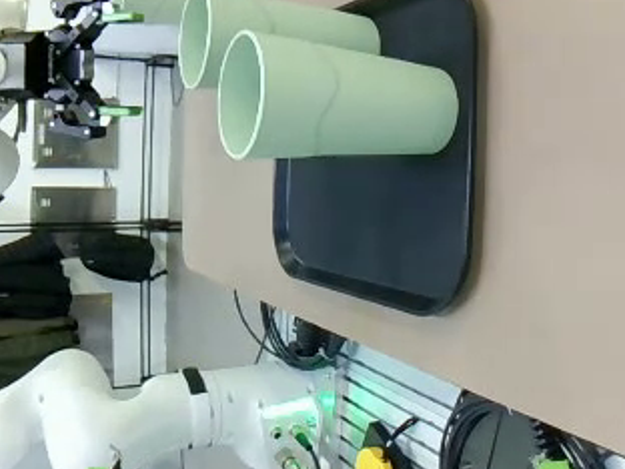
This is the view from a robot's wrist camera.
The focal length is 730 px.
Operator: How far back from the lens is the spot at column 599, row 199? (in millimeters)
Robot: Approx. 402 millimeters.
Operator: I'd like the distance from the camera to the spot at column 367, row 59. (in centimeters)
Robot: Approx. 49.5 centimeters.
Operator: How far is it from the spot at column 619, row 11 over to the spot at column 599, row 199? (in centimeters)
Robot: Approx. 11.1 centimeters.
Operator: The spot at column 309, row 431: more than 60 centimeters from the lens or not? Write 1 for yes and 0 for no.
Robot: 1
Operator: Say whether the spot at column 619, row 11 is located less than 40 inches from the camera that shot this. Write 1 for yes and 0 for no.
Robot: 1
